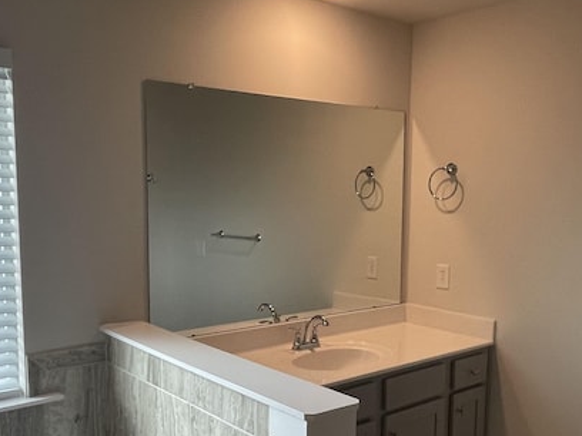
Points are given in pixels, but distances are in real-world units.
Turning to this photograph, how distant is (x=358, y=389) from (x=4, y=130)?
1549 mm

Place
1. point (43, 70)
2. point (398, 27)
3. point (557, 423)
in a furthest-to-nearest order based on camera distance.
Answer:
1. point (398, 27)
2. point (557, 423)
3. point (43, 70)

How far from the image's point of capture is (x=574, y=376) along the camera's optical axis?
2.63 metres

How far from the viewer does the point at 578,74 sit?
2608 millimetres

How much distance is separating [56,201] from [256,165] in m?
0.91

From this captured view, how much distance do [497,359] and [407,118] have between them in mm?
1289

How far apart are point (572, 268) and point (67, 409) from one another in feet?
6.86

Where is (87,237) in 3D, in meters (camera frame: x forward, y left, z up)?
(2.22, 0.73, -0.07)

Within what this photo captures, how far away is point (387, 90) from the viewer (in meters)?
3.18

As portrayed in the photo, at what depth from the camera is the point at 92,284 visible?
7.35 feet

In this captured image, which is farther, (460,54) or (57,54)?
(460,54)

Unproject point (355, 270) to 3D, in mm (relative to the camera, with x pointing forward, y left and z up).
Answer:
(3146, -327, -266)

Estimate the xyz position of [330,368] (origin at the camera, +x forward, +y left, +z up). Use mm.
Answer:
(2713, -173, -665)

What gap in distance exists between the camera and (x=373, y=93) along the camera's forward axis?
123 inches

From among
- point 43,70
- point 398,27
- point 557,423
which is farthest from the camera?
point 398,27

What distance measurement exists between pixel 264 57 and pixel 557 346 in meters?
1.77

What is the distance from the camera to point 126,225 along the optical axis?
2.32 metres

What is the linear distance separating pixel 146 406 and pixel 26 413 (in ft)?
1.36

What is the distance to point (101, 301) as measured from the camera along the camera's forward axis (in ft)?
7.45

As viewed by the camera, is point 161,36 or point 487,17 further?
point 487,17

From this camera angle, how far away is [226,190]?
262 centimetres

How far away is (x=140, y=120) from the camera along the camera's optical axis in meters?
2.35

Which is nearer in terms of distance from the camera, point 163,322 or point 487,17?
point 163,322
